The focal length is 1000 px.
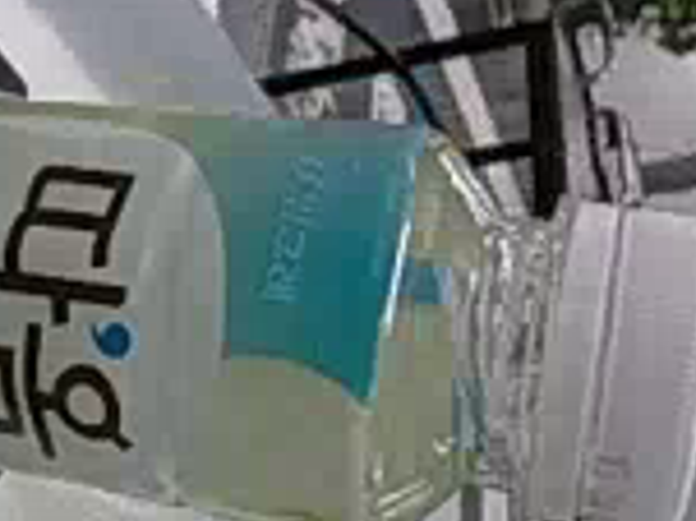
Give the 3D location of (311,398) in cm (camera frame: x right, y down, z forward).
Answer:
(-0.4, 1.4, 10.5)

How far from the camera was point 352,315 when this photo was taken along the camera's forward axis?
10.3 centimetres

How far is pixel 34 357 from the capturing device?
0.114m

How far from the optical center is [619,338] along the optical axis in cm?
10.3

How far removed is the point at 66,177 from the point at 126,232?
0.037ft

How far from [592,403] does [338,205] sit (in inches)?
1.34

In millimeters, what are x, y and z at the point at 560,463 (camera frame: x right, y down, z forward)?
(23, 22, 105)

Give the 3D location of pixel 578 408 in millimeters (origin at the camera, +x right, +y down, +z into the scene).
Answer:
(24, 16, 104)

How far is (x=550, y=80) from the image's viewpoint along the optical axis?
1.657 metres

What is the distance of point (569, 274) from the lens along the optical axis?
0.344 ft

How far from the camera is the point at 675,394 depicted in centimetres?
10.2

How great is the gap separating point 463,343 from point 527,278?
10mm

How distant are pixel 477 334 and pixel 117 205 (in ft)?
0.139

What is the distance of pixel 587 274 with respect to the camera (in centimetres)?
10.5

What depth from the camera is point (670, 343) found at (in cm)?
10.2

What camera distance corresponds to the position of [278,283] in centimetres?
10.6
